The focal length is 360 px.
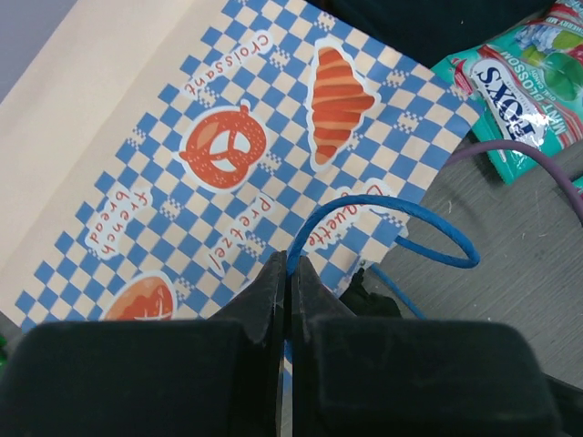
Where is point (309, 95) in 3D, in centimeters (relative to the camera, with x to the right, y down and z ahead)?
(1.2, -8.8, 25.1)

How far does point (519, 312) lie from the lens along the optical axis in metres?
0.333

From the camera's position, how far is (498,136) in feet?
1.111

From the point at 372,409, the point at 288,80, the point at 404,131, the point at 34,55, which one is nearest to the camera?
the point at 372,409

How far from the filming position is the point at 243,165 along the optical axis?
25.0cm

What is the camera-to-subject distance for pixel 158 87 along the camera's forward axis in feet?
0.887

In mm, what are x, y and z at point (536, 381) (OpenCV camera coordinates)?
(22, 14, 31)

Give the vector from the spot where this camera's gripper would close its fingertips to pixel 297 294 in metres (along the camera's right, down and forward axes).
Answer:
(0.004, 0.004, -0.051)

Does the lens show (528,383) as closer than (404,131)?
Yes

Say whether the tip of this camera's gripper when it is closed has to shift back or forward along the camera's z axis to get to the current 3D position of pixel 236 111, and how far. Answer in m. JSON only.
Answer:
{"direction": "forward", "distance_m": 0.108}

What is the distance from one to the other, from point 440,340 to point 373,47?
0.256m

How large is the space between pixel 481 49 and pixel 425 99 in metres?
0.175

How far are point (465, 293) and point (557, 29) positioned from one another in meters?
0.265

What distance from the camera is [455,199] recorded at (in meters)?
0.351

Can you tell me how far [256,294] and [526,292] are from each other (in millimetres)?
335

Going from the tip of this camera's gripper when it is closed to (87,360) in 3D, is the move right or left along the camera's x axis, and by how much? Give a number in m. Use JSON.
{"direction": "left", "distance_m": 0.016}

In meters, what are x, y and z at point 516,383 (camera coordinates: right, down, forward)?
(0.020, 0.014, 0.031)

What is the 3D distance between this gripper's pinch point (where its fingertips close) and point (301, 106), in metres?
0.140

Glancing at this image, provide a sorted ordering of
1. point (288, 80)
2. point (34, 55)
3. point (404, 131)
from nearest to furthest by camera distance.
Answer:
point (404, 131) < point (288, 80) < point (34, 55)

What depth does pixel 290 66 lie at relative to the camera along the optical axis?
0.838 ft

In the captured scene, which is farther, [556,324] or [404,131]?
[556,324]

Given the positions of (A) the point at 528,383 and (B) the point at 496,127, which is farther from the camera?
(B) the point at 496,127

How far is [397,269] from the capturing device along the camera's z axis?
34.9 cm

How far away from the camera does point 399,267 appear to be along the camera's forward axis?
349 mm

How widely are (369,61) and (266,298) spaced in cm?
21.1

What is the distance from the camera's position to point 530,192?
13.53 inches

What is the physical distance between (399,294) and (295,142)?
0.616ft
